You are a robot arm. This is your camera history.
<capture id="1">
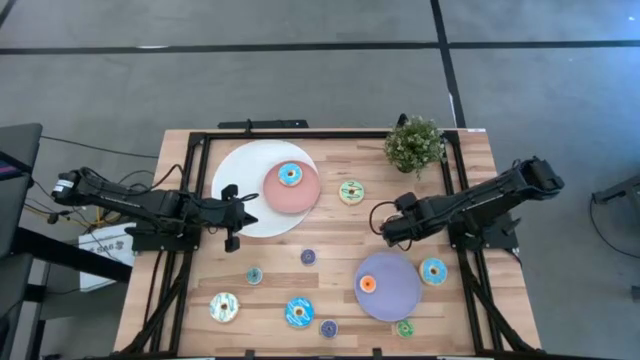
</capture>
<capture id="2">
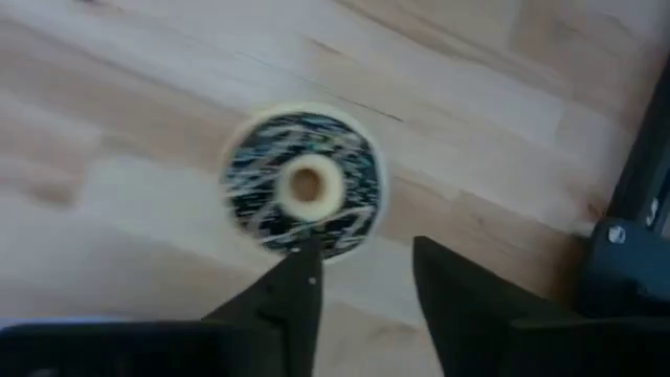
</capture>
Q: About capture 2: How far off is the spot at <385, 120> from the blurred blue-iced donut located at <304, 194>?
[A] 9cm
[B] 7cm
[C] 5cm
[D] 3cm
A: B
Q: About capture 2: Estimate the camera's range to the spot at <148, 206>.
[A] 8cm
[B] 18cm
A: B
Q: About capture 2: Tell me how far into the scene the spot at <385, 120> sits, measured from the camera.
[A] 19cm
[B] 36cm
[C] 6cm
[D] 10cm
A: A
